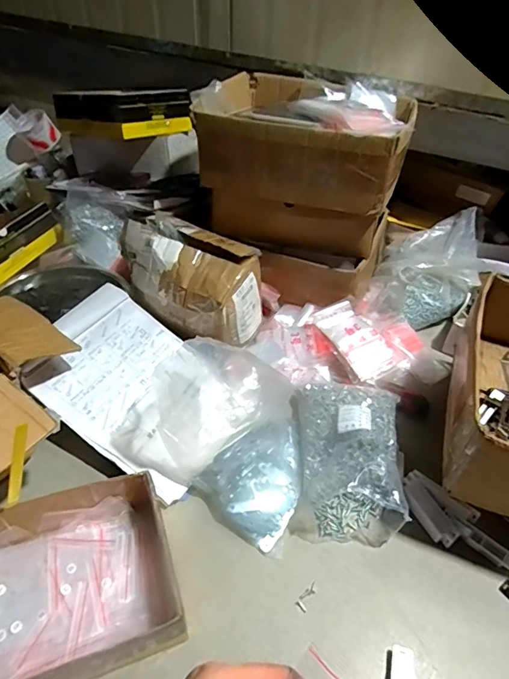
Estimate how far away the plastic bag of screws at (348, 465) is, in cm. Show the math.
Edges: (348, 384), (348, 541)
Real size ≈ 21.5 cm
Size in the image = 541 - 384 = 157 px
Focal length ≈ 470 px
Depth = focal length · real size / size in the image = 470 · 21.5 / 157 = 64.4 cm
